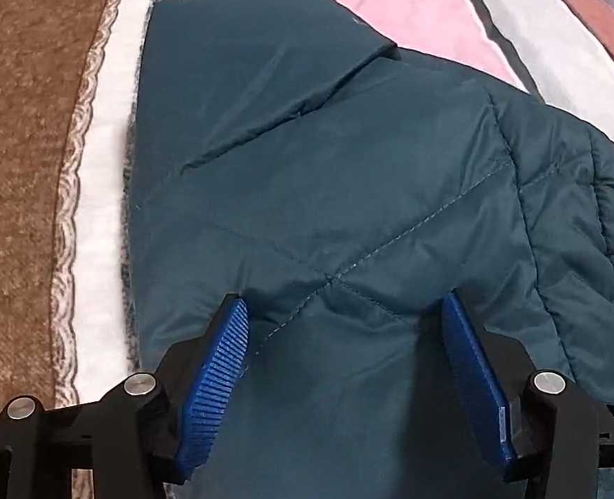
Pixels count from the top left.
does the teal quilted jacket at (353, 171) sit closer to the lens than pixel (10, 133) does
Yes.
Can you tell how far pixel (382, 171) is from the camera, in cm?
Looks like 12.7 centimeters.
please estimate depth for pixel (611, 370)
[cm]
10.2 centimeters from the camera.
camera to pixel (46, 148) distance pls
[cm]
The depth is 21.1 centimeters.
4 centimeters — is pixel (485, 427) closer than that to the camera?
No.
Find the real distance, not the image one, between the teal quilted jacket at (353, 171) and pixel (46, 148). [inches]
I'd say 7.4 inches.
